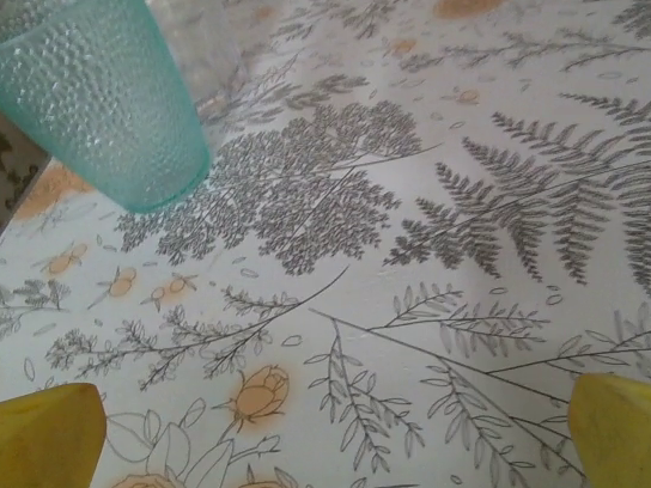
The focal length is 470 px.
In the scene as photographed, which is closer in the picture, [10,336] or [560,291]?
[560,291]

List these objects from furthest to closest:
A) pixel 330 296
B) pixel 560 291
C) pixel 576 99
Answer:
pixel 576 99, pixel 330 296, pixel 560 291

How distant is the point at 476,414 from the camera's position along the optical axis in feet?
0.433

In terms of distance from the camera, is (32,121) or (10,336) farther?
(10,336)

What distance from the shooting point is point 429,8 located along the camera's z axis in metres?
0.281

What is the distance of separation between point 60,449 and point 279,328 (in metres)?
0.093

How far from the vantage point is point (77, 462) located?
0.287ft

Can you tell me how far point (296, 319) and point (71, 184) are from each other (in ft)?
0.620

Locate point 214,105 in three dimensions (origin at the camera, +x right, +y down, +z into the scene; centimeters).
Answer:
(-6.6, -8.2, 27.5)

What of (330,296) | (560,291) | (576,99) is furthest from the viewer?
(576,99)

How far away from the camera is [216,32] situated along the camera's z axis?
258 millimetres

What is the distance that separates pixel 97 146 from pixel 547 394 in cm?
18.8

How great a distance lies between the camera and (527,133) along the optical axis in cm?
19.3

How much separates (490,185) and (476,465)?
0.103 m

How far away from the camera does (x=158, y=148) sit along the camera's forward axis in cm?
20.6

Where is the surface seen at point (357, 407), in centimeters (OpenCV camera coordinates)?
(1.0, 5.0, 14.3)

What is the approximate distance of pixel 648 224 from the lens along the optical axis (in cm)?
15.2

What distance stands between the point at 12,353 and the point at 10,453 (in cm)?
16.0

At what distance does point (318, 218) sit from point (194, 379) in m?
0.080

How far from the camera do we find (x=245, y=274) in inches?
7.52

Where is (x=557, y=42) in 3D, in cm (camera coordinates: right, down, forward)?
(11.4, -9.9, 22.4)

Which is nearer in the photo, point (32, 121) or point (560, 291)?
point (560, 291)

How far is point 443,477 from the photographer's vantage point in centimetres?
12.5
